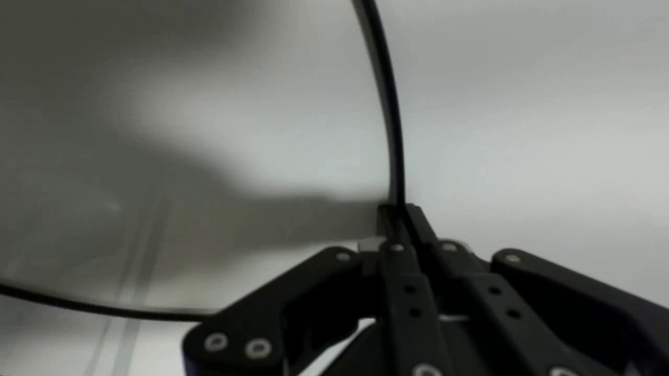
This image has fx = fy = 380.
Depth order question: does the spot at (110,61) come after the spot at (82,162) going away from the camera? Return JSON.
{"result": false}
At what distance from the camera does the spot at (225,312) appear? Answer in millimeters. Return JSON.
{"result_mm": 95}
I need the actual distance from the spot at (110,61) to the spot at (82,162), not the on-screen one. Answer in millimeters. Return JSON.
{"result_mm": 42}
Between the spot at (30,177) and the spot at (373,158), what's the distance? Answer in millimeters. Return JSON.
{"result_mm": 128}
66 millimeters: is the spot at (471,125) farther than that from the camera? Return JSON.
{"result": true}
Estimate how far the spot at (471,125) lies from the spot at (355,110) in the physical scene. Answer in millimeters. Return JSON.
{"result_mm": 48}
